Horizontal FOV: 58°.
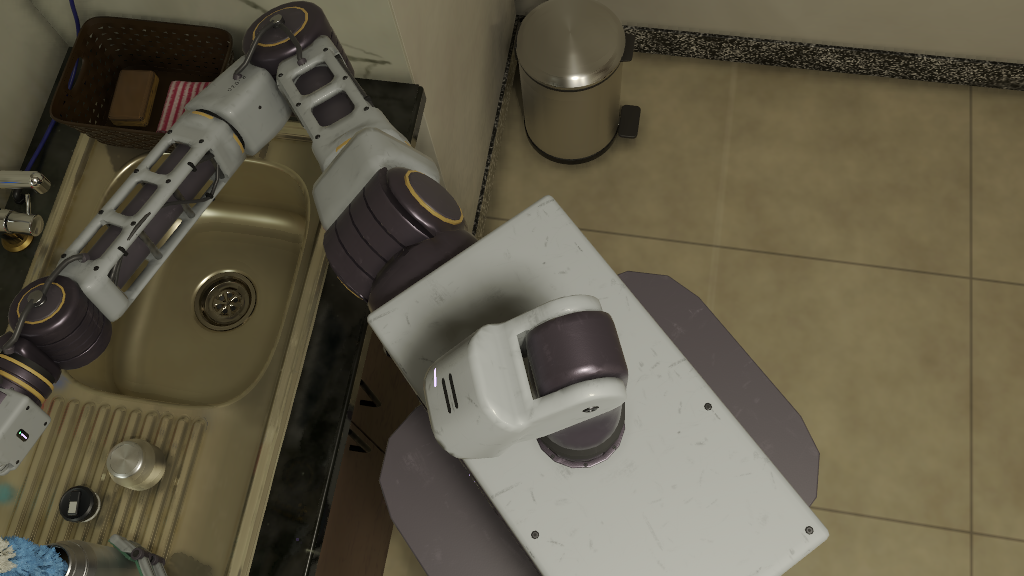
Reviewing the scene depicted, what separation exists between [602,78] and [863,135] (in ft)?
2.502

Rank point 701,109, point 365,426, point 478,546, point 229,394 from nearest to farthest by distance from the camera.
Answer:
point 478,546 → point 229,394 → point 365,426 → point 701,109

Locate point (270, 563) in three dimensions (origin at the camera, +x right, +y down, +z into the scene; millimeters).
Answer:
(-328, 374, 1265)

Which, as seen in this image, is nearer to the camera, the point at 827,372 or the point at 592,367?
the point at 592,367

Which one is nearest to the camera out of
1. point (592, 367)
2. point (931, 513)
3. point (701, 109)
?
point (592, 367)

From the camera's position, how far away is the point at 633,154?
240.7 cm

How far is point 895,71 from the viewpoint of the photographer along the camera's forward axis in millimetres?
2406

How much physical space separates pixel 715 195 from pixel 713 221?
0.238 ft

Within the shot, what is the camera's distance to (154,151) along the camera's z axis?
1.008 meters

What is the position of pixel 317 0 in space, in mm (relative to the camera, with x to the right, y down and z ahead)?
(-283, -419, 1357)

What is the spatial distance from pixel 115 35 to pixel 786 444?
122.8cm

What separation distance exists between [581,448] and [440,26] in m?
1.183

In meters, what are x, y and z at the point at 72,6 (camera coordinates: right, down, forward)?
(-0.677, -0.434, 1.436)

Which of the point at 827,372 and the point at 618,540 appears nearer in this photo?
the point at 618,540

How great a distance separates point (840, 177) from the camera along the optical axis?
7.686ft

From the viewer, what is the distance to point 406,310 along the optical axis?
0.741 meters

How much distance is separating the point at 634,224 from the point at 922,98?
0.826m

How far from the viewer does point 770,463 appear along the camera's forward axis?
67.8cm

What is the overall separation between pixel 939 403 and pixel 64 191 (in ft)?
6.079

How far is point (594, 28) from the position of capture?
2.094 m

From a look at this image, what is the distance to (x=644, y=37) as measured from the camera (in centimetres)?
245.2

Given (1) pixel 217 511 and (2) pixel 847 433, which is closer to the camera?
(1) pixel 217 511

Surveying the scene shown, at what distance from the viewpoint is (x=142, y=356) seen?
1587mm
